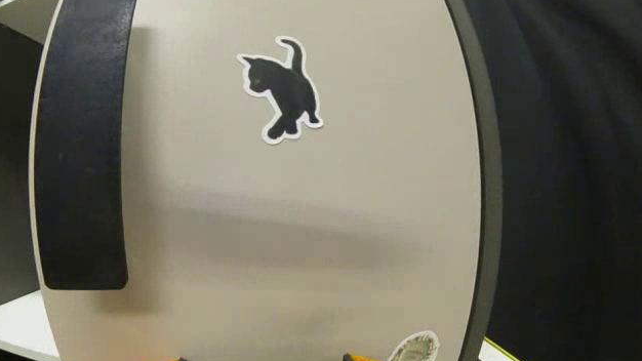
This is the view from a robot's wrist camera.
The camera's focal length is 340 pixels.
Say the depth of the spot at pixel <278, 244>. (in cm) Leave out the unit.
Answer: 15.3
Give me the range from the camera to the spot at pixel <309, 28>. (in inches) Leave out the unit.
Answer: 6.7
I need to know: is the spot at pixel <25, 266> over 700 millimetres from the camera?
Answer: Nope.
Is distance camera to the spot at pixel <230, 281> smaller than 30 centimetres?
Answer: Yep.
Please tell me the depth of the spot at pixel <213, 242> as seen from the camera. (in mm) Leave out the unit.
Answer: 142
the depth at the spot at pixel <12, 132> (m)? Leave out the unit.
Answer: 0.291
